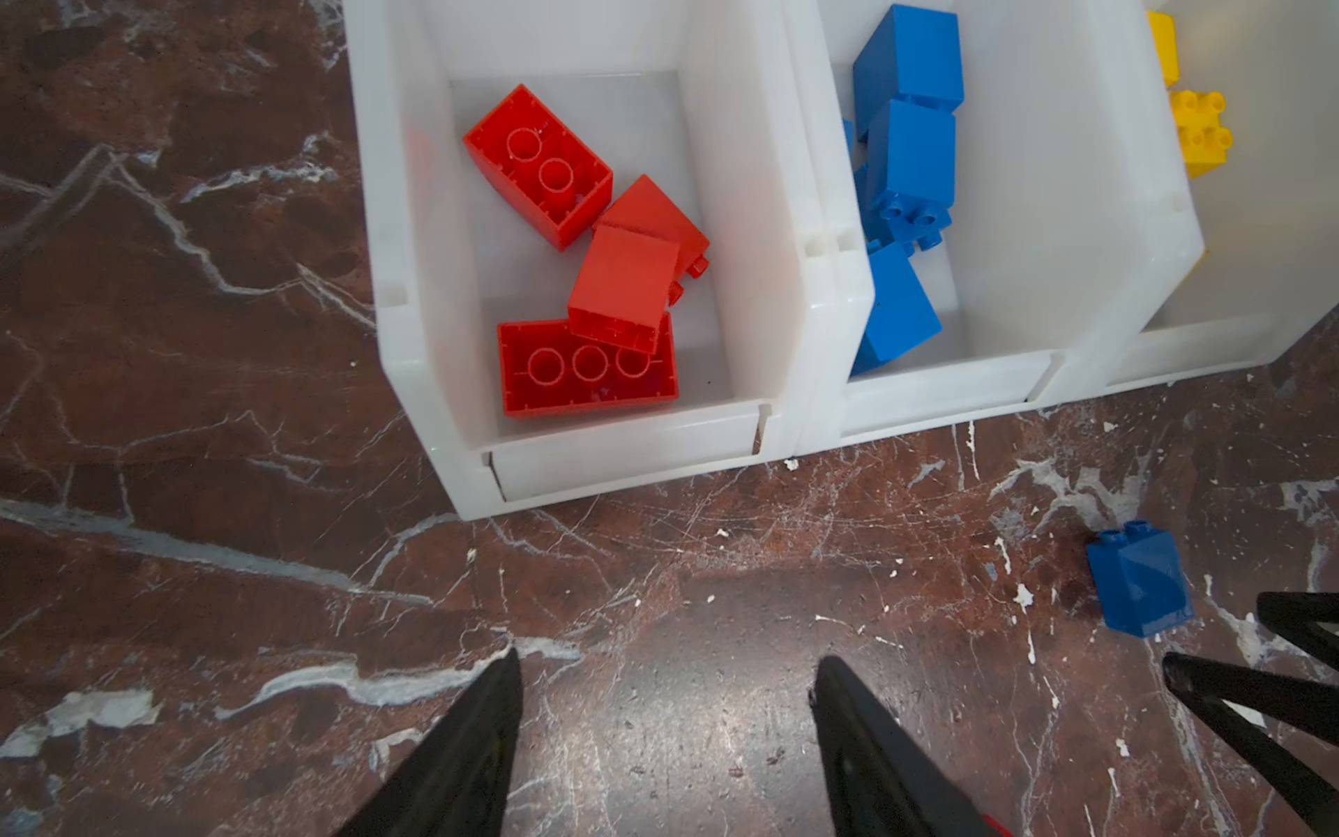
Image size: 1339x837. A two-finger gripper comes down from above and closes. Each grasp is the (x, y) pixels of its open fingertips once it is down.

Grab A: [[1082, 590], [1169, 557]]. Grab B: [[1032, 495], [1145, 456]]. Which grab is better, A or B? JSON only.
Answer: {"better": "A", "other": "misses"}

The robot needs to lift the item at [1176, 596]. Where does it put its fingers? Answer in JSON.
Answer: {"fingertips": [[1075, 617], [1170, 522]]}

